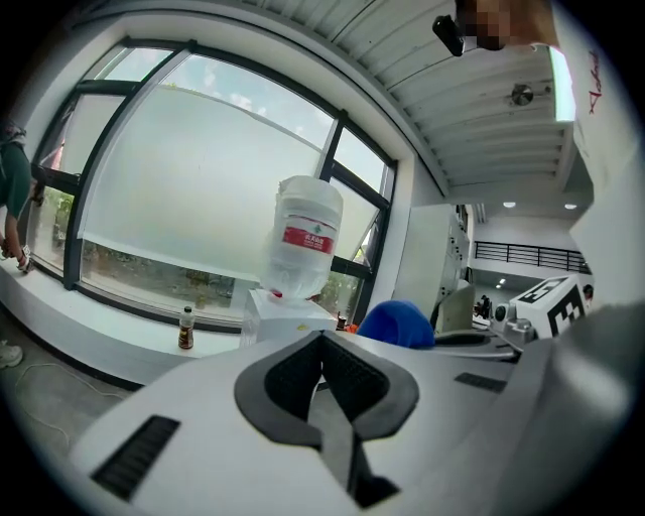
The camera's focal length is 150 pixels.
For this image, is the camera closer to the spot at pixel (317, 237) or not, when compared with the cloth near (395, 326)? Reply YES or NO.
NO.
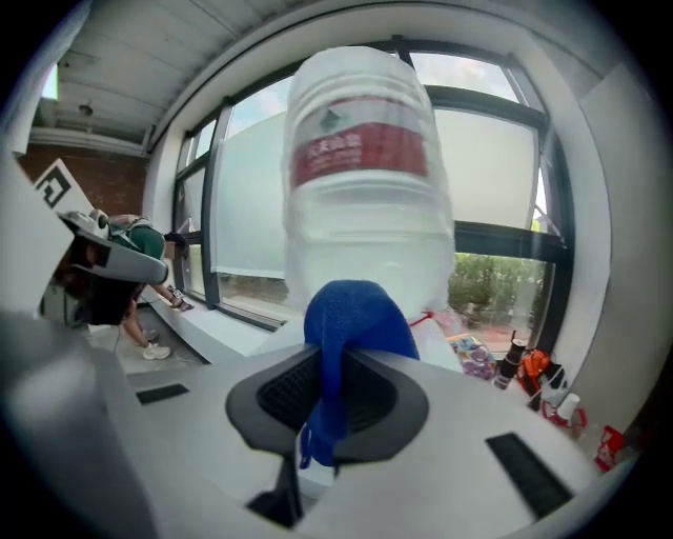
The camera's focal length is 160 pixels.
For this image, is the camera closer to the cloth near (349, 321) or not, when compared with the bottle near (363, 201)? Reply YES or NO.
YES.
